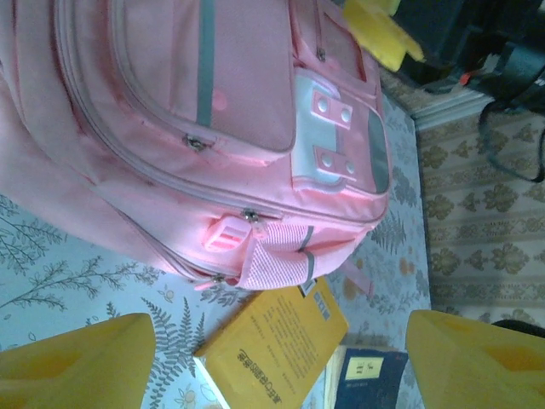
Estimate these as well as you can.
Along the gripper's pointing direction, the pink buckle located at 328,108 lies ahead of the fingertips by 26.9 centimetres.
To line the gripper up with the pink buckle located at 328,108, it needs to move 5.0 centimetres right.
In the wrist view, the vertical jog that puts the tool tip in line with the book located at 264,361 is 24.6 centimetres down.
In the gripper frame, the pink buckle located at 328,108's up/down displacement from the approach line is 1.4 centimetres up.
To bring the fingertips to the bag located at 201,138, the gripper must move 5.3 centimetres left, 1.3 centimetres up and 15.5 centimetres forward.
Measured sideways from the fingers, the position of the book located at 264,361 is 1.5 centimetres left.
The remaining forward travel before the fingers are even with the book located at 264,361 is 18.6 centimetres.
